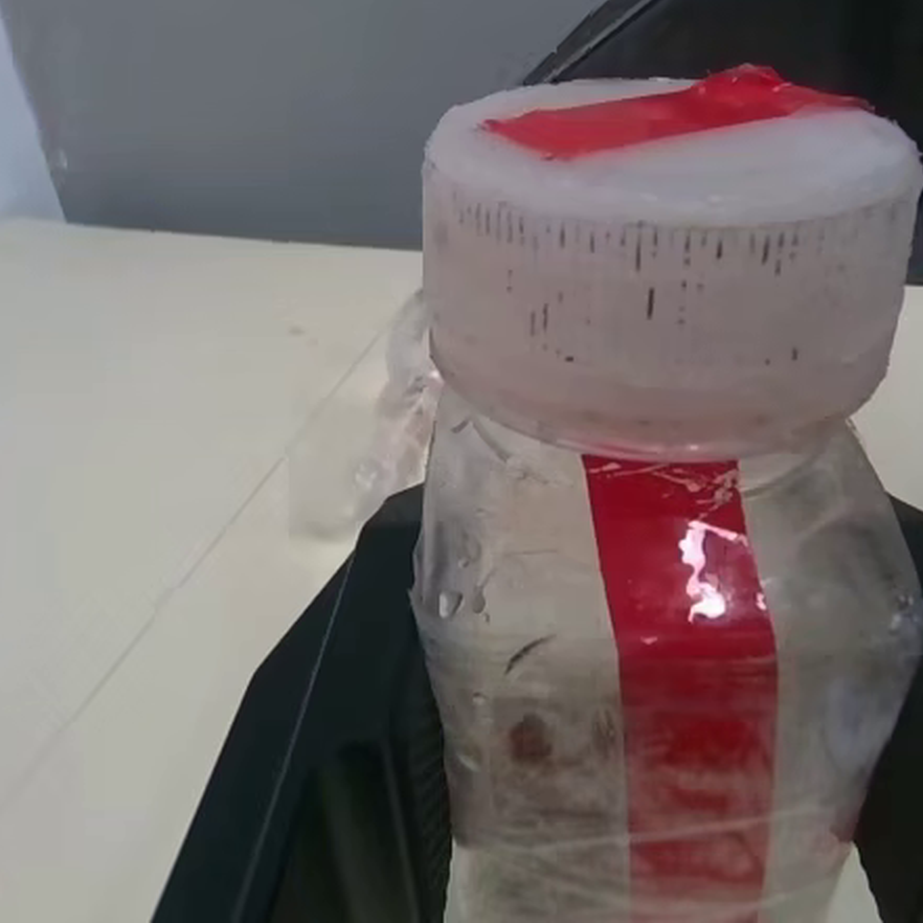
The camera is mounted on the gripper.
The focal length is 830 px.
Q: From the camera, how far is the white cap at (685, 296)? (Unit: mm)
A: 54
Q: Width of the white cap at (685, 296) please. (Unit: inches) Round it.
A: 1
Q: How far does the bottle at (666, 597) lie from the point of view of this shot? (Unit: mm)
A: 59
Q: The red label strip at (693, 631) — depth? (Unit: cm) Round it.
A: 6
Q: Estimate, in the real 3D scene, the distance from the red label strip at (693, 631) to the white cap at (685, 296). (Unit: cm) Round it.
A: 2
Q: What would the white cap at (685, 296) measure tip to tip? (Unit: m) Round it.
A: 0.04
